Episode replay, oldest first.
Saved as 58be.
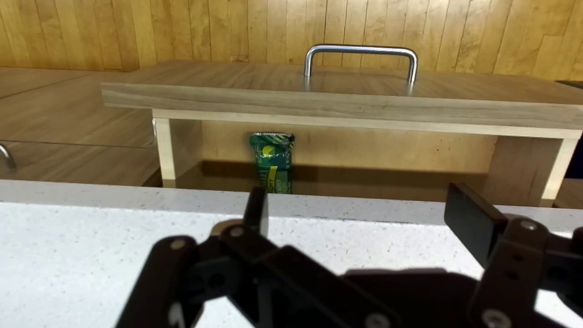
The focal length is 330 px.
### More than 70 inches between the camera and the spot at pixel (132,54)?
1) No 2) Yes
1) No

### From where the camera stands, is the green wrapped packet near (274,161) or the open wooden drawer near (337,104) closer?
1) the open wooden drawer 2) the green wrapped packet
1) the open wooden drawer

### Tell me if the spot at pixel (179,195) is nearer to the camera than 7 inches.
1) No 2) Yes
1) No

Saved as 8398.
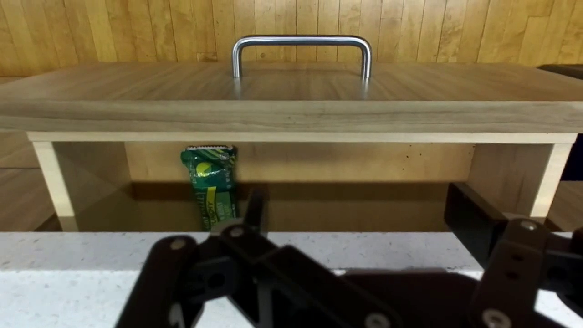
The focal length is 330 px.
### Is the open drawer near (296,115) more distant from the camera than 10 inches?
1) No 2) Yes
1) No

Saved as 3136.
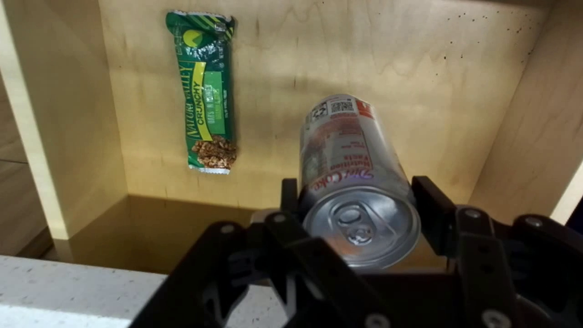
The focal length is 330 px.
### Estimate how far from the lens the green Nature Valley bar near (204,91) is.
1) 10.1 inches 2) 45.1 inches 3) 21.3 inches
1) 10.1 inches

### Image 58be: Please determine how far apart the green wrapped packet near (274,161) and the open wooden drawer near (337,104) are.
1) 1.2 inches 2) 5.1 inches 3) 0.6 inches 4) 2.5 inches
2) 5.1 inches

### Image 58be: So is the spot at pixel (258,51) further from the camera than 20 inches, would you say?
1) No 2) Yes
2) Yes

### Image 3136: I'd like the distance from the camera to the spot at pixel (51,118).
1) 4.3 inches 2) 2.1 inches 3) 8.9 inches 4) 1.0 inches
3) 8.9 inches

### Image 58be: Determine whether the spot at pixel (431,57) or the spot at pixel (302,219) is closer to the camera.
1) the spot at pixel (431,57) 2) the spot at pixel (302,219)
2) the spot at pixel (302,219)

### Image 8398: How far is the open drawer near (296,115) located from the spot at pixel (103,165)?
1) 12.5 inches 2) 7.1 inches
2) 7.1 inches

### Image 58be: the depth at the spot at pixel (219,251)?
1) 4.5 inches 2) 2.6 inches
1) 4.5 inches

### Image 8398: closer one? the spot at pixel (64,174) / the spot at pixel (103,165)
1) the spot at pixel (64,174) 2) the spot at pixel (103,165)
1) the spot at pixel (64,174)

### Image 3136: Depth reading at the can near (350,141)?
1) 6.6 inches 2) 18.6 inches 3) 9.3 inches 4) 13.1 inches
1) 6.6 inches

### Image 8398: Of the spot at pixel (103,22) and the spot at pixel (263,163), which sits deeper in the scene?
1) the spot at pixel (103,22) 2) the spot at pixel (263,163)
1) the spot at pixel (103,22)

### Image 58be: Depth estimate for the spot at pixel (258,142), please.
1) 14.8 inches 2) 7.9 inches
1) 14.8 inches

